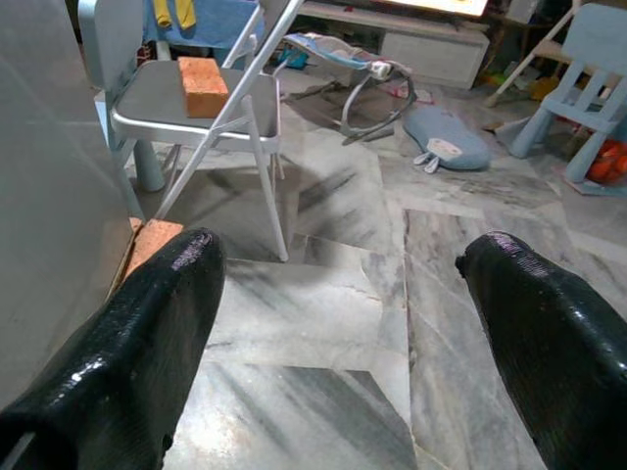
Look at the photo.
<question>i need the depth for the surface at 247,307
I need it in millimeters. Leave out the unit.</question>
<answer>1016</answer>
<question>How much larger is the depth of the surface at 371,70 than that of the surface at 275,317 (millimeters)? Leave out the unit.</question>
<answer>568</answer>
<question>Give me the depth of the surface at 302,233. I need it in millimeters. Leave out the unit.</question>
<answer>1248</answer>
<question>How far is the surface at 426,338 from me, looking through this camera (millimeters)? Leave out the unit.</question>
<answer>1018</answer>
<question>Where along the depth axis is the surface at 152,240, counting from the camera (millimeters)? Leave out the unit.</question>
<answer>880</answer>
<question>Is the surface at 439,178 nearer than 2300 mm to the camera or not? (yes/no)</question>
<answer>Yes</answer>
